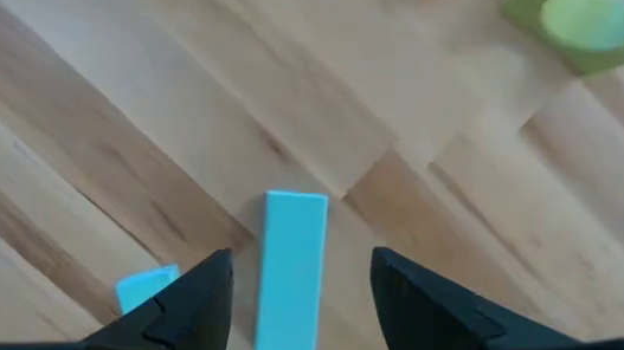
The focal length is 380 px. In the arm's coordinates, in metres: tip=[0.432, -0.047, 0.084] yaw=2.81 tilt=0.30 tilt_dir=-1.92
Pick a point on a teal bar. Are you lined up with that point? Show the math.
Teal bar: at (289, 282)
Going straight down, the gripper lands at: (290, 227)
Gap right in the picture: about -0.001 m
Gap up in the picture: about -0.028 m
Picture right, in the arm's axes = (cos(yaw), sin(yaw)) = (cos(2.81), sin(2.81)) = (-0.946, 0.326)
Picture up, in the arm's axes = (-sin(yaw), cos(yaw)) = (-0.326, -0.946)
Move = gap right * picture right + gap up * picture up = -0.001 * (-0.946, 0.326) + (-0.028) * (-0.326, -0.946) = (0.010, 0.026) m
New position = tip + move = (0.432, -0.047) + (0.010, 0.026) = (0.442, -0.021) m
Distance to move = sqrt(0.010^2 + 0.026^2) = 0.028 m
Lined up (within 0.02 m)? 0.028 >= 0.02, so no
